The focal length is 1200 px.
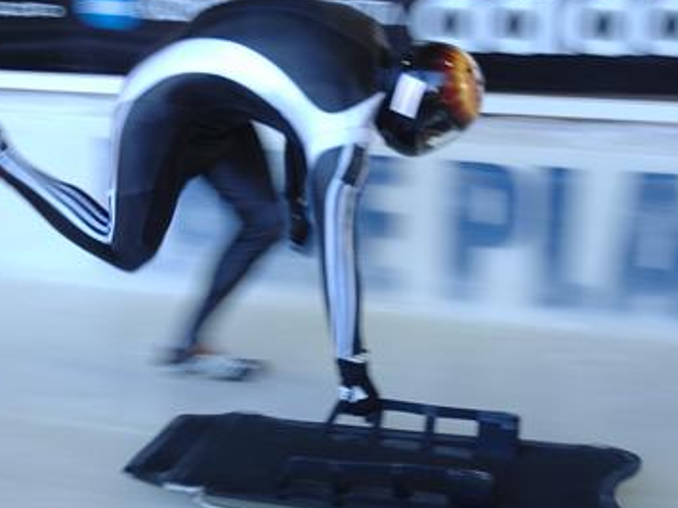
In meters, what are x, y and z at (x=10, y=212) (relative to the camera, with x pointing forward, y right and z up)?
(4.16, -1.15, 0.14)

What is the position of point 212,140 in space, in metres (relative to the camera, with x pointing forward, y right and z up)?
(2.88, -0.30, 0.27)

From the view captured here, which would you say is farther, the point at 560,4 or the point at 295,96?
the point at 560,4

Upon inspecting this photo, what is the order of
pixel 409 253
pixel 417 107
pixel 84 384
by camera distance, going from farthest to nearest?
1. pixel 409 253
2. pixel 84 384
3. pixel 417 107

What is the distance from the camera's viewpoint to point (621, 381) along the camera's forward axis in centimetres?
313

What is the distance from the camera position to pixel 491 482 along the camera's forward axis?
7.36 ft

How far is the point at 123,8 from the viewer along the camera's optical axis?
4.00 metres

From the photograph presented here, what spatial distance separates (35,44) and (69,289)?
873 millimetres

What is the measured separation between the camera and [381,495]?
7.49 ft

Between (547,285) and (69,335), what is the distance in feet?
4.64

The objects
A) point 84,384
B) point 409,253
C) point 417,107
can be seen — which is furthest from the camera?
point 409,253

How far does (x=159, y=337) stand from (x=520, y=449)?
135 centimetres

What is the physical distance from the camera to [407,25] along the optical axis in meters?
3.69

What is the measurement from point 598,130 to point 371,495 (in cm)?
167

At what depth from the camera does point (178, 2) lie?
12.8 ft

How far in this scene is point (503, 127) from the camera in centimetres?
364

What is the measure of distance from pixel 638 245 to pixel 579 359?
422 mm

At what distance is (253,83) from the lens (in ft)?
8.18

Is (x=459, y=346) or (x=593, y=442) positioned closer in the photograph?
(x=593, y=442)

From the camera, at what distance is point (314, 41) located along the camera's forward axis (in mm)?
2462

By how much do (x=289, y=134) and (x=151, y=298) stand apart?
4.94 ft

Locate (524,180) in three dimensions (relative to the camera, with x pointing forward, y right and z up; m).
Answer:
(3.61, 0.55, 0.22)
